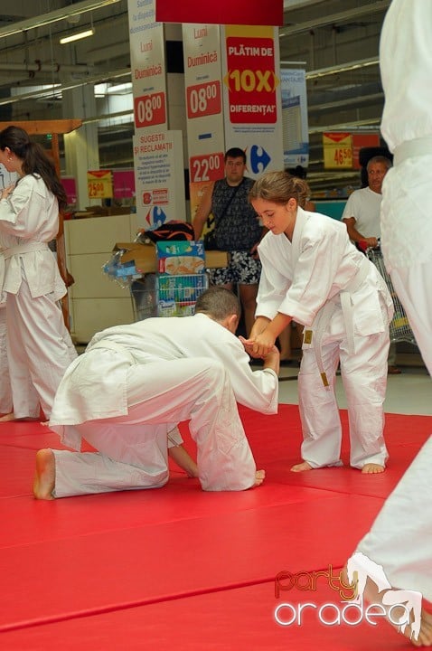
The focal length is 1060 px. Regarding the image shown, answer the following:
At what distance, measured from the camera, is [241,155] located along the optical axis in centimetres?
798

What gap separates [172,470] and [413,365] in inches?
164

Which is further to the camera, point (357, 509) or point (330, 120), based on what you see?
point (330, 120)

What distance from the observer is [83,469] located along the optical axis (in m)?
4.02

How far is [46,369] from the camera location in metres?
6.09

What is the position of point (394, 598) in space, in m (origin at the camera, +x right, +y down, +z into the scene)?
(0.34, 0.51, 2.01)

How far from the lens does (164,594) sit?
2.61 m

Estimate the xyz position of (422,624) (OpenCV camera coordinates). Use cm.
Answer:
(41, 59, 210)

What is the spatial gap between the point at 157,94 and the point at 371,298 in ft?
19.3

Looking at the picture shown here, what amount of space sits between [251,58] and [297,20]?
762 centimetres

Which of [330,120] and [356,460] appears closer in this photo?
[356,460]

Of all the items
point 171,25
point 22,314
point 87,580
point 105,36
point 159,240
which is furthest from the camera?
point 105,36

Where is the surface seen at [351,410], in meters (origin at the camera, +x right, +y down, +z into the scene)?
(0.55, 0.35, 4.32)

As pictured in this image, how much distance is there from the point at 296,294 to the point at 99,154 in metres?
23.1

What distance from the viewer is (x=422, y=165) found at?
2.07 meters

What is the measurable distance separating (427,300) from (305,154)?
8.86 m

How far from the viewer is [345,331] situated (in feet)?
14.3

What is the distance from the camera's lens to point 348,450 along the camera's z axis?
493cm

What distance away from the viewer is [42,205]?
19.6 feet

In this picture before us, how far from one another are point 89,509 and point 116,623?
139cm

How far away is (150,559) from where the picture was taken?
9.80ft

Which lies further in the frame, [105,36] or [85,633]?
[105,36]

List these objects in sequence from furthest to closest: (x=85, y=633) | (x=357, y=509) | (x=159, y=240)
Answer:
1. (x=159, y=240)
2. (x=357, y=509)
3. (x=85, y=633)
